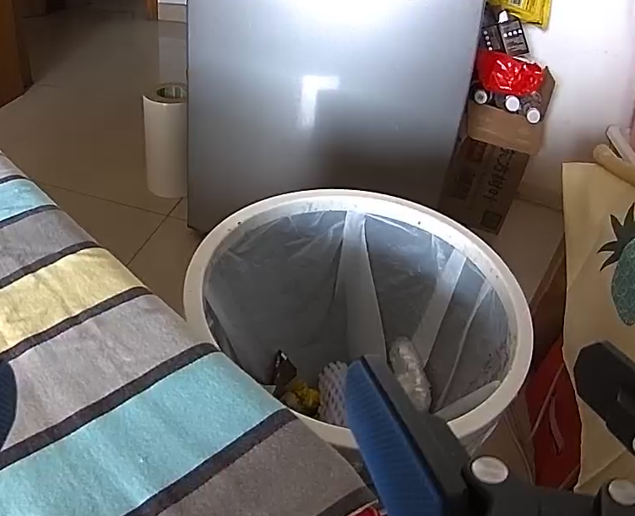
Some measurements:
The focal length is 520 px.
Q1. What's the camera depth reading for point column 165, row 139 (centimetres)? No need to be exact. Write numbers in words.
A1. One hundred ten centimetres

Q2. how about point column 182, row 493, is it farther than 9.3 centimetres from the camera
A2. Yes

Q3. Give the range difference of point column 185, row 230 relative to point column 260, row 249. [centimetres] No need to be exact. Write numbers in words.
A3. Sixty-nine centimetres

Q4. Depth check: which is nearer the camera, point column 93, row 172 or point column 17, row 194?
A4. Point column 17, row 194

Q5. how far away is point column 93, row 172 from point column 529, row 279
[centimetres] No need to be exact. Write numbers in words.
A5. One hundred twelve centimetres

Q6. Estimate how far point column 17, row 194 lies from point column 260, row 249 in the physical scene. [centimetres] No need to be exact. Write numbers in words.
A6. Nineteen centimetres

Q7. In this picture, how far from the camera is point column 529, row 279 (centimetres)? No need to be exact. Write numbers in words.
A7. One hundred sixteen centimetres

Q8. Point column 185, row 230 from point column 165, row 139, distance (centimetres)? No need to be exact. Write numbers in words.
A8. Twenty-one centimetres

